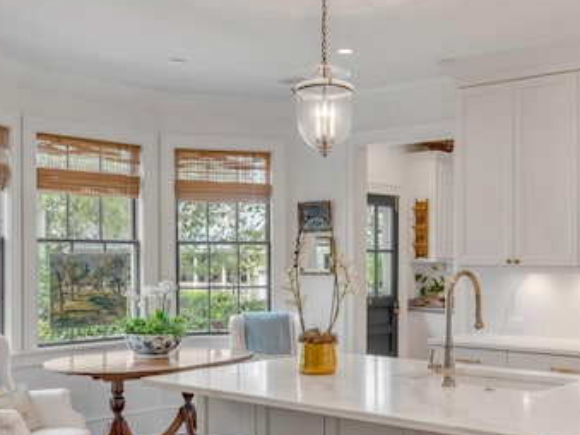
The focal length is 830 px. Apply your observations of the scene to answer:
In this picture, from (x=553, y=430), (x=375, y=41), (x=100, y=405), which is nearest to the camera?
(x=553, y=430)

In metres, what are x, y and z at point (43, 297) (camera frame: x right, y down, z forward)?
(-1.71, 0.56, 5.91)

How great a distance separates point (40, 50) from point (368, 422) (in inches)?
136

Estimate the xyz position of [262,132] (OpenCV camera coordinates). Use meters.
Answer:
(-0.22, -0.69, 6.77)

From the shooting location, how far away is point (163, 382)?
3.43 metres

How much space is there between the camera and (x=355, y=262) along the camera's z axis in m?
6.38

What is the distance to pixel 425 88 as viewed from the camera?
231 inches

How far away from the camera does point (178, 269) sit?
21.6 feet

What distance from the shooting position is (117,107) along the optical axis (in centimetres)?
633

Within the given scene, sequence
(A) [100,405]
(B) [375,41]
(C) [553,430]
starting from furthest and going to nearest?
(A) [100,405]
(B) [375,41]
(C) [553,430]

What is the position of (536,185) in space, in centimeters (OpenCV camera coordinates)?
(150, -19, 494)

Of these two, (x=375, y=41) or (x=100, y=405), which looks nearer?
(x=375, y=41)

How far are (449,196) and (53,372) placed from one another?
4.14 meters

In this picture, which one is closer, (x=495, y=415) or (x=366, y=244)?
(x=495, y=415)

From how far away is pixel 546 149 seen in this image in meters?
4.89

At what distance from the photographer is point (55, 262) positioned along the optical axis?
5970 millimetres

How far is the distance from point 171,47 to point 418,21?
1545 mm

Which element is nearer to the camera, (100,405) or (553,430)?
(553,430)

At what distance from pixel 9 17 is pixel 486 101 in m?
2.82

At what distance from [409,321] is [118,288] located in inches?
114

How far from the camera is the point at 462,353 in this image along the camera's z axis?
4.99 meters

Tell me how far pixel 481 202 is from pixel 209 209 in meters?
2.41

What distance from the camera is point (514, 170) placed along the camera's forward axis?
5041 millimetres
